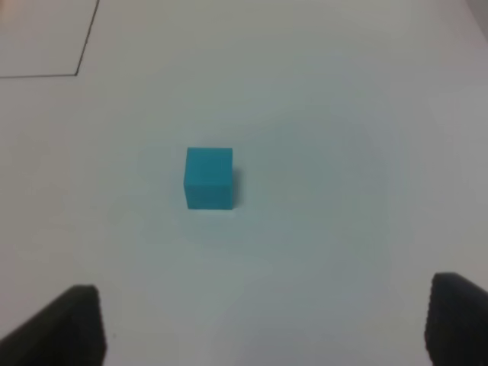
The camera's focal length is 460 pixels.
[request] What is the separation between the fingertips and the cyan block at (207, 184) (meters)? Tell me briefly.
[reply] The fingertips are 0.240 metres from the cyan block at (207, 184).
